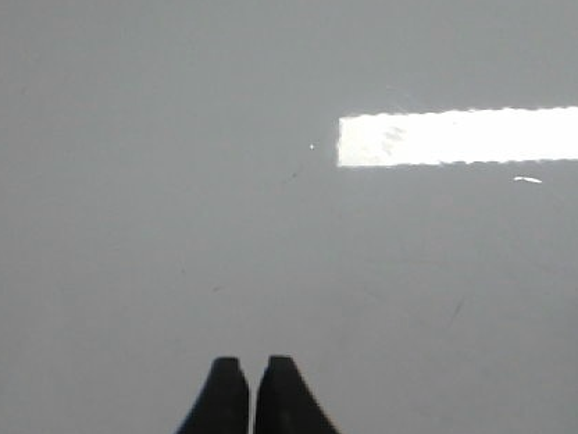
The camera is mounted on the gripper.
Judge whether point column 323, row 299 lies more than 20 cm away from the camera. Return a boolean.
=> true
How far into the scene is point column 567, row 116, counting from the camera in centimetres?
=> Roughly 35.8 cm from the viewpoint.
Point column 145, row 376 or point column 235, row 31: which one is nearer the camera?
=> It's point column 145, row 376.
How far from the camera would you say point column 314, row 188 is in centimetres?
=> I'd estimate 33.7 cm.
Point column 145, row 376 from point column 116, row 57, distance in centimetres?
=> About 17.2 cm, straight-line.
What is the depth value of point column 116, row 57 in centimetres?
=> Around 36.5 cm.
